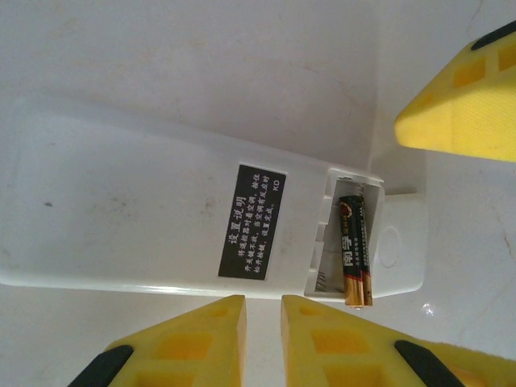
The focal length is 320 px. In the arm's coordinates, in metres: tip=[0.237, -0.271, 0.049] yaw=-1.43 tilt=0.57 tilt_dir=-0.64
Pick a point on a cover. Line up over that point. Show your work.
Cover: pixel (399, 246)
Spot straight below the gripper: (244, 293)
Error right in the picture ≈ 0.084 m
Error up in the picture ≈ 0.005 m
Picture right, in the arm's axes = (cos(yaw), sin(yaw)) = (cos(-1.43), sin(-1.43)) = (0.140, -0.990)
Picture up, in the arm's axes = (-sin(yaw), cos(yaw)) = (0.990, 0.140)
Move = error right × picture right + error up × picture up = 0.084 × (0.140, -0.990) + 0.005 × (0.990, 0.140) = (0.017, -0.082) m
New position = tip + move = (0.237, -0.271) + (0.017, -0.082) = (0.254, -0.353) m
Length of the move = √(0.017² + (-0.082)²) = 0.084 m
Lined up already (within 0.02 m)? 0.084 ≥ 0.02, so no
